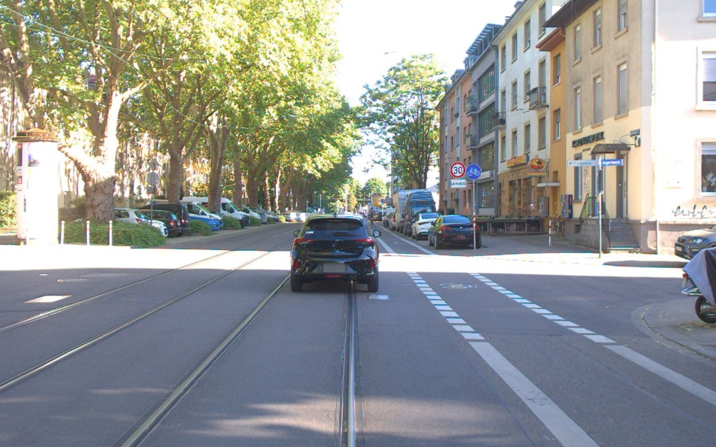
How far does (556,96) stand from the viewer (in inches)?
1555

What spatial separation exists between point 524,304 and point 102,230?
22.2 metres

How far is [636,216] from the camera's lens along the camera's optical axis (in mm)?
26408

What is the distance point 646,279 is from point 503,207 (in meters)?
35.3

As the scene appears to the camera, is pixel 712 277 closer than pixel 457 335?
No

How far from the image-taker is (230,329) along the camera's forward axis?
32.4 feet

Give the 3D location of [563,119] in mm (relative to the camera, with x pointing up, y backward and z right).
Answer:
(5096, -38185, 10559)

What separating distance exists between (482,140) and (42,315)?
53.7 metres

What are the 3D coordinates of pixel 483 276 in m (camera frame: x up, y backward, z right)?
(-1.21, -18.07, 3.05)

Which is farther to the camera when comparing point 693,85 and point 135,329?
point 693,85

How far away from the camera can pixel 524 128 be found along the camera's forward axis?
155ft

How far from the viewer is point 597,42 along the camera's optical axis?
30.7m

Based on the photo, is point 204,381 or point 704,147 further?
point 704,147

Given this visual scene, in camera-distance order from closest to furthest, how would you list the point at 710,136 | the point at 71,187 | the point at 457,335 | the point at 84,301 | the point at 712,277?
1. the point at 457,335
2. the point at 712,277
3. the point at 84,301
4. the point at 710,136
5. the point at 71,187

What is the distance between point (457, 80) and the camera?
254 ft

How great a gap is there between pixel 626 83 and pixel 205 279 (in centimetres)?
1816

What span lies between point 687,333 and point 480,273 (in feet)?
29.1

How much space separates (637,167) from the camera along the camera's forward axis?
86.2 feet

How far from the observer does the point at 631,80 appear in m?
26.7

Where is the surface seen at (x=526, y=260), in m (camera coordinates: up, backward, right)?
(-1.18, -25.11, 5.68)

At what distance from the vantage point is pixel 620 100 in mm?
28084

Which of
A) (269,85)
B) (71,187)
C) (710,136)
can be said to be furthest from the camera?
(71,187)

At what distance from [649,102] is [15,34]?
26.7 m
